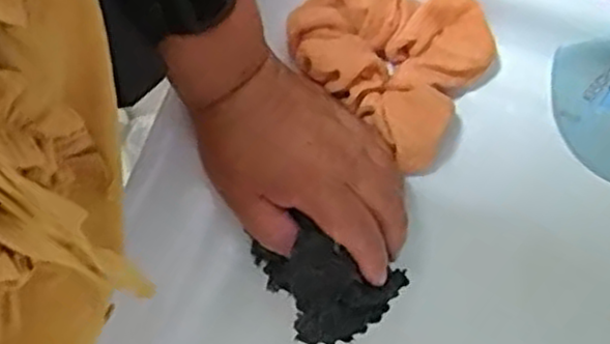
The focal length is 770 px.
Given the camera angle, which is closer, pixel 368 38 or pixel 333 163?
pixel 333 163

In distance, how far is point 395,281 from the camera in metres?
0.463

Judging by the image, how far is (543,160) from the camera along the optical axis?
0.486 metres

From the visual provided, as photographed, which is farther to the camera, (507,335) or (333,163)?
(507,335)

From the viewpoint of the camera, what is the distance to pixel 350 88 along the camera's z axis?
467 millimetres

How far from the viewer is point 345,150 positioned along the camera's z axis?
429 mm

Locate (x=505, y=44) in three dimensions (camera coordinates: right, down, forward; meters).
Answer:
(0.129, -0.082, 0.498)

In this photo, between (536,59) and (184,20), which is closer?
(184,20)

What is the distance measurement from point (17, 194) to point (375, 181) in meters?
0.254

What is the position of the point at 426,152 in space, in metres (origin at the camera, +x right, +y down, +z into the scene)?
(0.073, -0.011, 0.460)

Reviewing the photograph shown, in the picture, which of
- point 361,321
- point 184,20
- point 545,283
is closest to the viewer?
point 184,20

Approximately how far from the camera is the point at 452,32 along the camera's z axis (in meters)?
0.473

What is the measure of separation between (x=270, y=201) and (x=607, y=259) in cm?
21.8

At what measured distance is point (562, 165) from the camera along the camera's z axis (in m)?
0.481

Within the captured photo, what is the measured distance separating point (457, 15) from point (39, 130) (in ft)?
0.987

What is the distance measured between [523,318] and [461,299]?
0.043 meters

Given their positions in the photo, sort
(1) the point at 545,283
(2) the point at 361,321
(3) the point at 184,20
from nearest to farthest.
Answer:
(3) the point at 184,20 < (2) the point at 361,321 < (1) the point at 545,283

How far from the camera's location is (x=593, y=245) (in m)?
0.479

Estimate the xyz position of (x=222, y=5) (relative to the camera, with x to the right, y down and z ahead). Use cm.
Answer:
(-4.2, -8.5, 40.2)

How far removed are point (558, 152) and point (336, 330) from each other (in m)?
0.179

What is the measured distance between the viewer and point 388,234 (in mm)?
441

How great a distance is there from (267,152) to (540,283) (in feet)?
0.682

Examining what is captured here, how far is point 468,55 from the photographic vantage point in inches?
18.38
